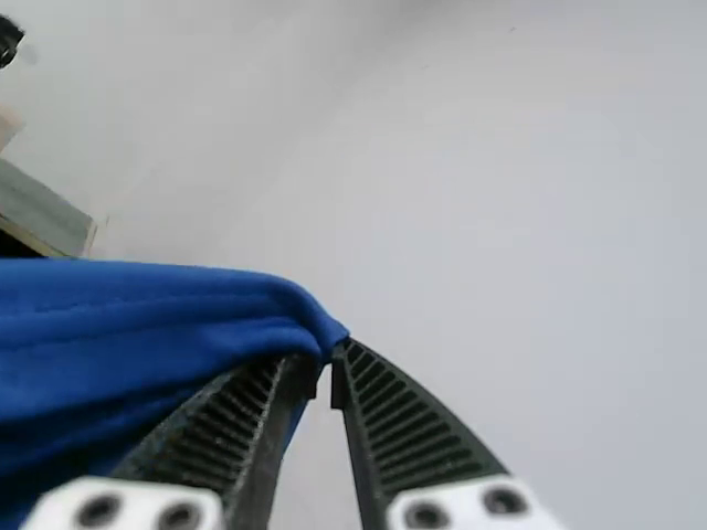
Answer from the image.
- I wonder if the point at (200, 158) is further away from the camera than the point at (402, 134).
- yes
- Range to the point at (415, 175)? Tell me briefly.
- About 0.687 metres from the camera.
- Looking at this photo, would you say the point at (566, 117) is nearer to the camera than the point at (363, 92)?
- yes
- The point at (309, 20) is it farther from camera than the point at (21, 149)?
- yes
